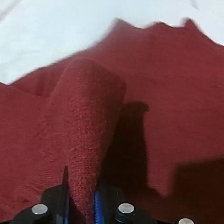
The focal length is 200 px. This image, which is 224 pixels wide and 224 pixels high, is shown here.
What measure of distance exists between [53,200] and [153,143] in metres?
0.126

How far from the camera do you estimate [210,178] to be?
0.153m

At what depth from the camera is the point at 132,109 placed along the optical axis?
20.8 cm

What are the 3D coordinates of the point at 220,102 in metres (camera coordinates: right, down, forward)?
(0.111, -0.011, 0.178)

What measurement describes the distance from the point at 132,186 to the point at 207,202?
7.1 centimetres

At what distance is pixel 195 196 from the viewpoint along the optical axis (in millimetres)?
150

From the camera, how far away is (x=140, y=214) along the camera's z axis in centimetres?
7.0

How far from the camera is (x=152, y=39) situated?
0.239 metres

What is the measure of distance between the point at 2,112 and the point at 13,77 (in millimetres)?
101

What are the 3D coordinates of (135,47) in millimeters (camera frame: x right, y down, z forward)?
(31, -83, 243)

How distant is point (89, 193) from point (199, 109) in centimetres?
14.4

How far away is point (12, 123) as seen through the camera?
217 mm

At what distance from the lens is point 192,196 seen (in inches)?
5.95

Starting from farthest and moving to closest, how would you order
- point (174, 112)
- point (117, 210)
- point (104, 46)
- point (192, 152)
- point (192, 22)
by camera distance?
point (104, 46) > point (192, 22) > point (174, 112) > point (192, 152) > point (117, 210)

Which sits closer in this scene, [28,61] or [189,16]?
[189,16]

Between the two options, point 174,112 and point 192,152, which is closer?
point 192,152

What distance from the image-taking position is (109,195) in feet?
0.279
